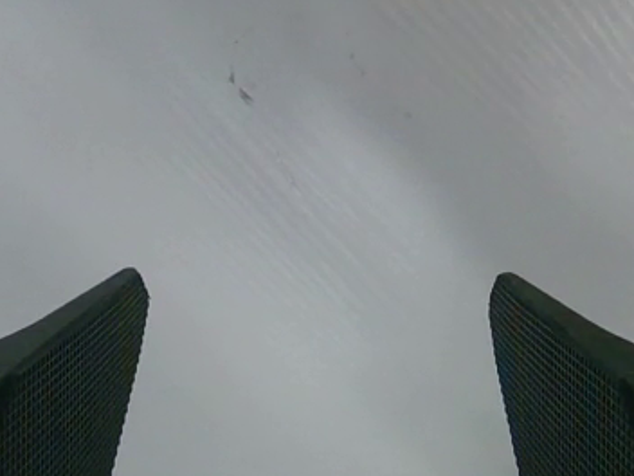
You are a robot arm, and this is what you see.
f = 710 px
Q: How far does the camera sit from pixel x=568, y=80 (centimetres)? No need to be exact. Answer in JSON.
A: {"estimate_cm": 24}
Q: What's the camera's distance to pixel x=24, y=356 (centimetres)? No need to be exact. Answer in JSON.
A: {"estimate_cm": 10}
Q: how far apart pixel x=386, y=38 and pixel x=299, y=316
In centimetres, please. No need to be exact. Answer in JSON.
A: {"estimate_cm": 12}
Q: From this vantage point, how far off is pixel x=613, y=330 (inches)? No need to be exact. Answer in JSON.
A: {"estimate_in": 11}
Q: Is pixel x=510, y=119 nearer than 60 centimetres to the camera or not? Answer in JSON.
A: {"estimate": true}
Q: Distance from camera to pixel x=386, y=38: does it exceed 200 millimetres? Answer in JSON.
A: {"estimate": true}
